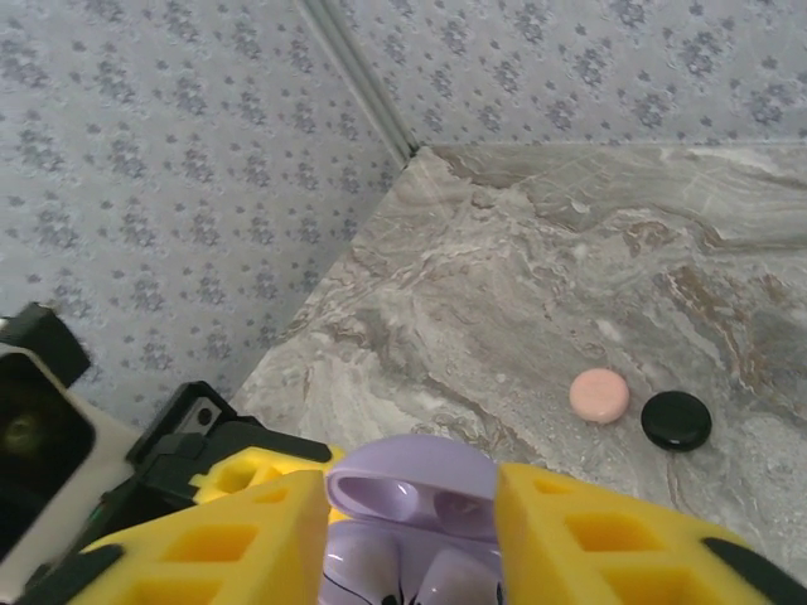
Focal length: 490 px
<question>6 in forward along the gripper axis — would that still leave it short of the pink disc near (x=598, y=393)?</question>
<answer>yes</answer>
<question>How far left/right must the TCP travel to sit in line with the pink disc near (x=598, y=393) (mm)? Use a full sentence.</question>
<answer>The arm's lateral step to align the jaws with the pink disc near (x=598, y=393) is 166 mm right.</answer>
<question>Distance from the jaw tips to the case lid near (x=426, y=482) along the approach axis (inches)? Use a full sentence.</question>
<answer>The forward distance from the fingertips along the gripper's axis to the case lid near (x=426, y=482) is 0.3 in.</answer>
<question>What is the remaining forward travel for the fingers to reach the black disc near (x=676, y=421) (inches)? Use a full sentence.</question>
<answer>The along-axis distance from the fingertips to the black disc near (x=676, y=421) works out to 9.1 in.</answer>
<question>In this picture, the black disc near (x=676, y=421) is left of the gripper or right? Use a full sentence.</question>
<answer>To line up with the black disc near (x=676, y=421), the gripper must shift right.</answer>
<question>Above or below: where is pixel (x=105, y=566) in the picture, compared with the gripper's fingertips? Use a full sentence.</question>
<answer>Pixel (x=105, y=566) appears below the gripper's fingertips in the picture.</answer>
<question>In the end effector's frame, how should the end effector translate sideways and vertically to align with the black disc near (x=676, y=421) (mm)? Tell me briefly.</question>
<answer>You'd move 210 mm right and 172 mm down.</answer>
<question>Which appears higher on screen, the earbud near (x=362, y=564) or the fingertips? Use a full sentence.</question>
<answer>In the picture, the fingertips appear higher than the earbud near (x=362, y=564).</answer>
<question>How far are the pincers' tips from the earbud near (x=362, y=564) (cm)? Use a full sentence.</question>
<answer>The distance from the fingertips to the earbud near (x=362, y=564) is 2.2 cm.</answer>
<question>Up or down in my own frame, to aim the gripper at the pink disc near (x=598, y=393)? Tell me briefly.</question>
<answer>Move down.</answer>
